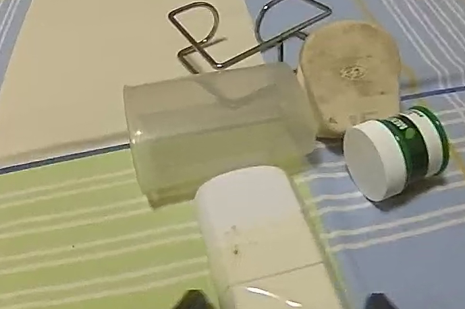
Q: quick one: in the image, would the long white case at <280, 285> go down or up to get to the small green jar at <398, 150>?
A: up
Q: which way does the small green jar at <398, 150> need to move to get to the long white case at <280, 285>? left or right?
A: left
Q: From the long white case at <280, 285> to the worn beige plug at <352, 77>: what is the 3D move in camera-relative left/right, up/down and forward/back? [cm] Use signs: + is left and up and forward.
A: [-3.0, +7.7, +5.6]
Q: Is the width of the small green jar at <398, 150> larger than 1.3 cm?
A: Yes.
